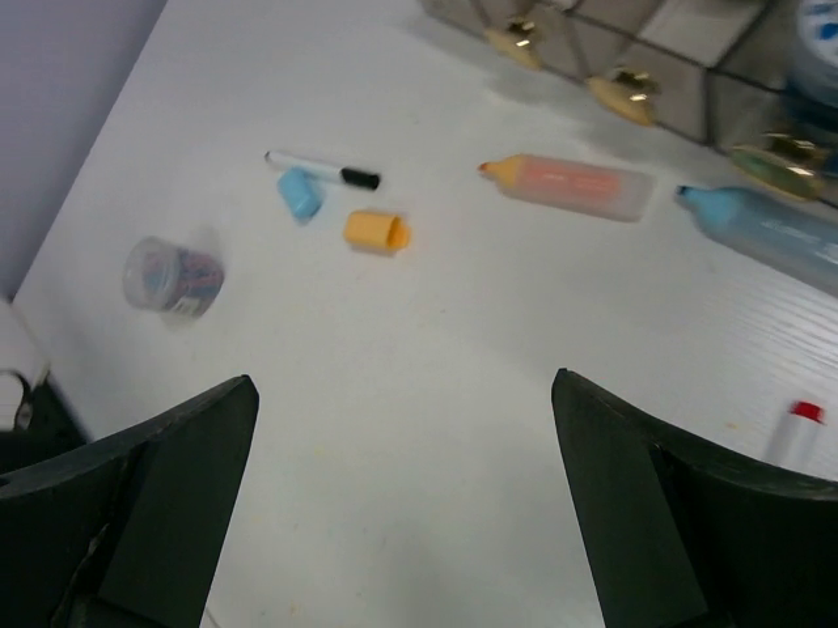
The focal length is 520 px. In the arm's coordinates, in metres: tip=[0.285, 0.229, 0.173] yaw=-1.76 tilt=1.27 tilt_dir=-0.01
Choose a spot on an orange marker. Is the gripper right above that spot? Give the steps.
Orange marker: pixel (570, 181)
Going straight down, the gripper lands at: (552, 437)
Offset right in the picture ~ 0.029 m
Offset up in the picture ~ 0.135 m
Picture right, in the arm's axes = (cos(yaw), sin(yaw)) = (cos(-1.76), sin(-1.76)) = (-0.188, -0.982)
Picture up, in the arm's axes = (-sin(yaw), cos(yaw)) = (0.982, -0.188)
Move = offset right * picture right + offset up * picture up = 0.029 * (-0.188, -0.982) + 0.135 * (0.982, -0.188) = (0.127, -0.054) m
New position = tip + move = (0.285, 0.229) + (0.127, -0.054) = (0.412, 0.175) m
Distance to move = sqrt(0.127**2 + (-0.054)**2) = 0.138 m
Lined up (within 0.02 m)? 0.138 >= 0.02, so no
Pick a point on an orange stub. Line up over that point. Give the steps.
Orange stub: pixel (376, 232)
Going straight down, the gripper lands at: (552, 437)
Offset right in the picture ~ -0.098 m
Offset up in the picture ~ 0.137 m
Picture right, in the arm's axes = (cos(yaw), sin(yaw)) = (cos(-1.76), sin(-1.76)) = (-0.188, -0.982)
Picture up, in the arm's axes = (-sin(yaw), cos(yaw)) = (0.982, -0.188)
Move = offset right * picture right + offset up * picture up = -0.098 * (-0.188, -0.982) + 0.137 * (0.982, -0.188) = (0.153, 0.070) m
New position = tip + move = (0.285, 0.229) + (0.153, 0.070) = (0.438, 0.299) m
Distance to move = sqrt(0.153**2 + 0.070**2) = 0.168 m
Lined up already (within 0.02 m)? 0.168 >= 0.02, so no
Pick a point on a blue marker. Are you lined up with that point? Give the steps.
Blue marker: pixel (766, 228)
Going straight down, the gripper lands at: (552, 437)
Offset right in the picture ~ 0.111 m
Offset up in the picture ~ 0.082 m
Picture right, in the arm's axes = (cos(yaw), sin(yaw)) = (cos(-1.76), sin(-1.76)) = (-0.188, -0.982)
Picture up, in the arm's axes = (-sin(yaw), cos(yaw)) = (0.982, -0.188)
Move = offset right * picture right + offset up * picture up = 0.111 * (-0.188, -0.982) + 0.082 * (0.982, -0.188) = (0.060, -0.124) m
New position = tip + move = (0.285, 0.229) + (0.060, -0.124) = (0.345, 0.105) m
Distance to move = sqrt(0.060**2 + (-0.124)**2) = 0.138 m
Lined up (within 0.02 m)? 0.138 >= 0.02, so no
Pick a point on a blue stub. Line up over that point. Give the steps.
Blue stub: pixel (300, 194)
Going straight down, the gripper lands at: (552, 437)
Offset right in the picture ~ -0.165 m
Offset up in the picture ~ 0.188 m
Picture right, in the arm's axes = (cos(yaw), sin(yaw)) = (cos(-1.76), sin(-1.76)) = (-0.188, -0.982)
Picture up, in the arm's axes = (-sin(yaw), cos(yaw)) = (0.982, -0.188)
Move = offset right * picture right + offset up * picture up = -0.165 * (-0.188, -0.982) + 0.188 * (0.982, -0.188) = (0.216, 0.127) m
New position = tip + move = (0.285, 0.229) + (0.216, 0.127) = (0.501, 0.356) m
Distance to move = sqrt(0.216**2 + 0.127**2) = 0.251 m
Lined up already (within 0.02 m)? 0.251 >= 0.02, so no
